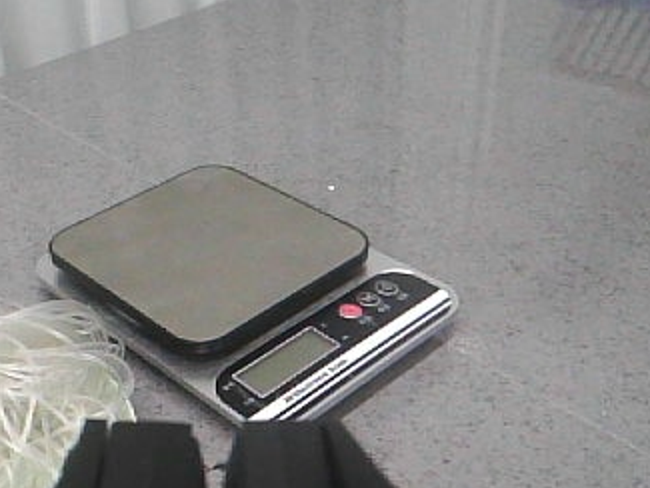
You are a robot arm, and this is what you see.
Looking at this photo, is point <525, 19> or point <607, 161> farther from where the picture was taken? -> Point <525, 19>.
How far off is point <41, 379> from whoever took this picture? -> 40.0cm.
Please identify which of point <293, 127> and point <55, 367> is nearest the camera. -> Point <55, 367>.
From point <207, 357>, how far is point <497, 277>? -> 18.9cm.
